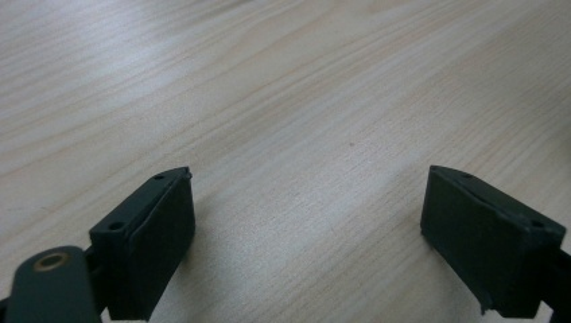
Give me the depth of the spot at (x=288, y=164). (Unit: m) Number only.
0.116

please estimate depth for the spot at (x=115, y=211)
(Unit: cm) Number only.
6.4

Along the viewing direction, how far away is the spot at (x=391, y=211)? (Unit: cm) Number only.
10.7

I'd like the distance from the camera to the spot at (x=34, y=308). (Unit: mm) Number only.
43

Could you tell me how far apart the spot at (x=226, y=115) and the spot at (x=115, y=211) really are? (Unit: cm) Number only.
7.2

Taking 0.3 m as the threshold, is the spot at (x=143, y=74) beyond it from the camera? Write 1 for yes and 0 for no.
0

